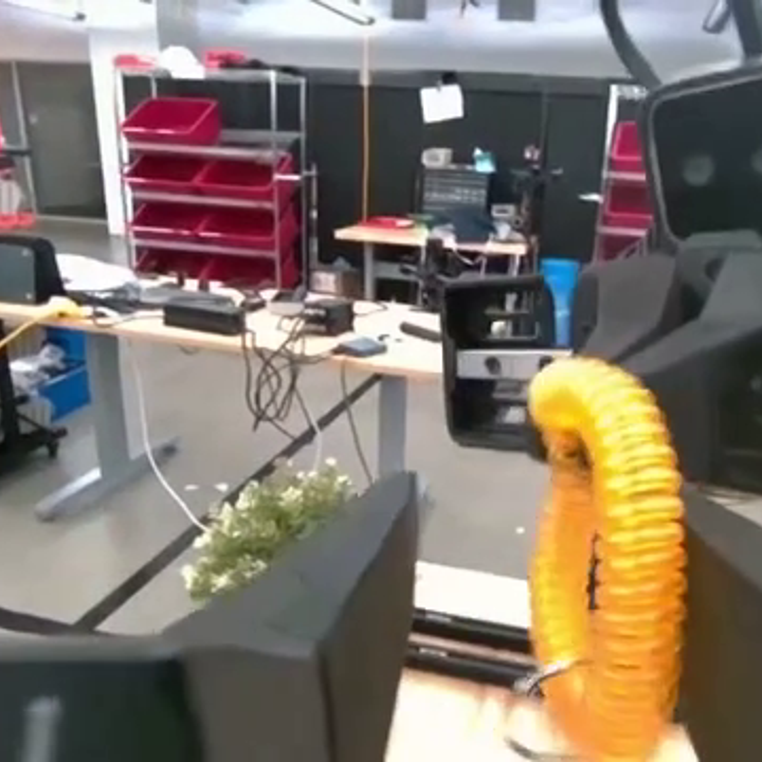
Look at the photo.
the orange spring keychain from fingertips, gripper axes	right by 9 millimeters, down by 9 millimeters, back by 23 millimeters
